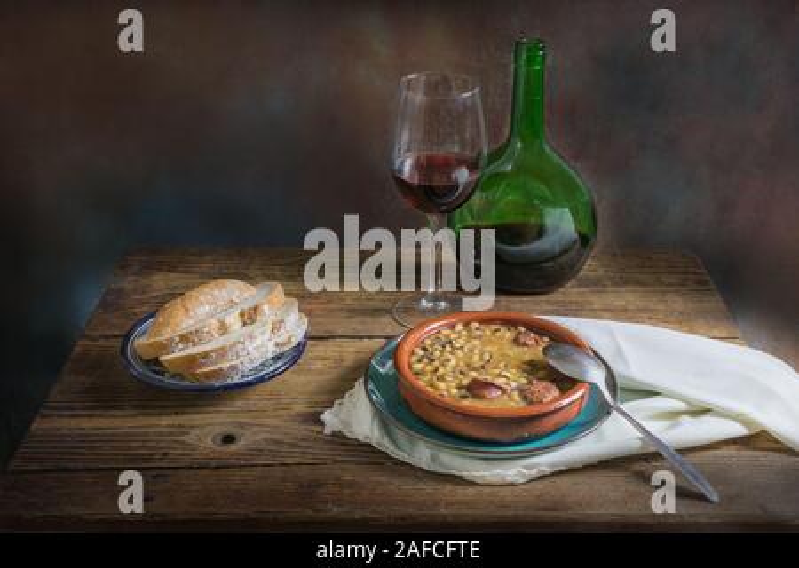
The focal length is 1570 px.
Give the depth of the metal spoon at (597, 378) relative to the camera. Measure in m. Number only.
1.189

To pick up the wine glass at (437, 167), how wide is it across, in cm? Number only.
7.4

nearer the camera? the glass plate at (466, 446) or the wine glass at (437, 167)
glass plate

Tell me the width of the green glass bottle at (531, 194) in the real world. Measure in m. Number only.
0.127

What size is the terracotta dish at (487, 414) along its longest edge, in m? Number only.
0.142

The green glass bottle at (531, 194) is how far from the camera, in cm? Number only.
141.6

